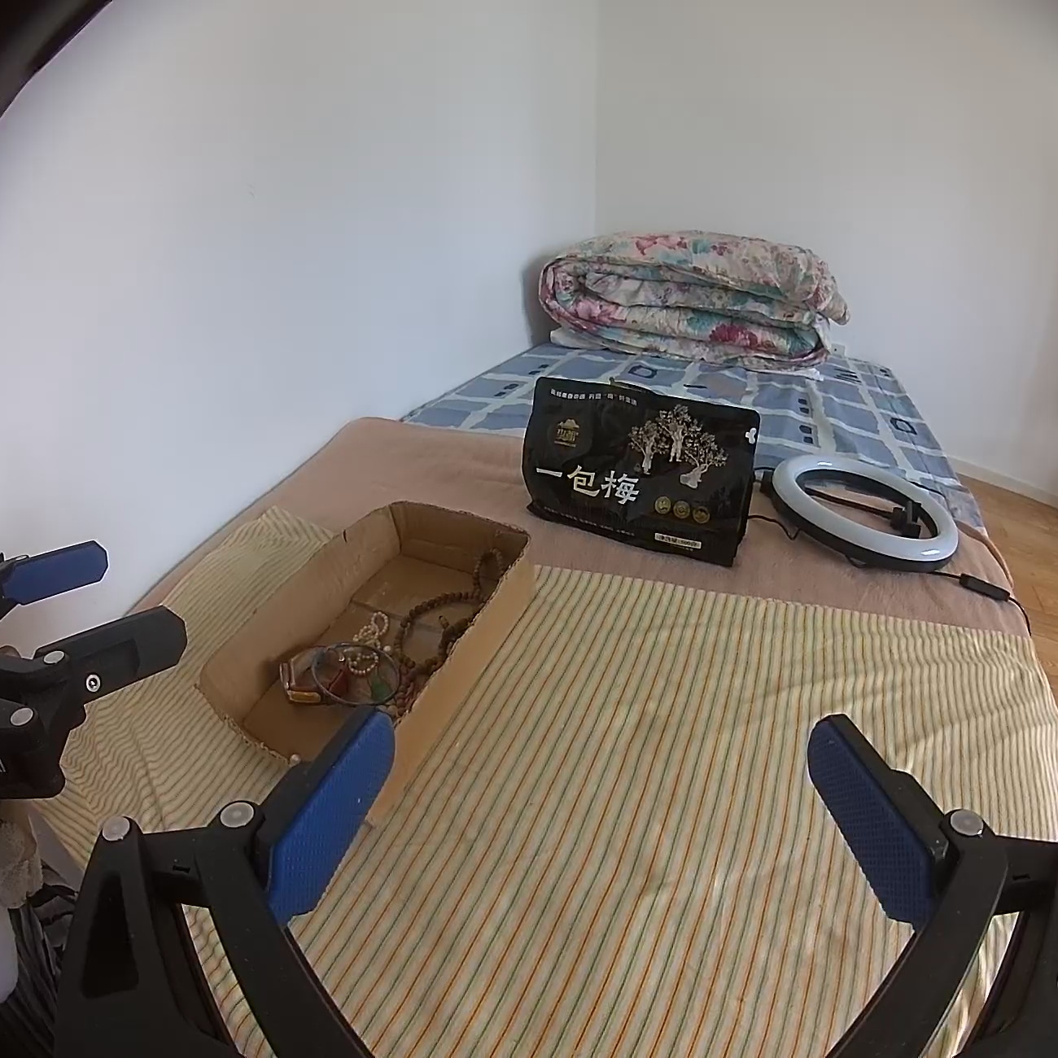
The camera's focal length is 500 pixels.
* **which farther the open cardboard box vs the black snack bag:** the black snack bag
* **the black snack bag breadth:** 15 centimeters
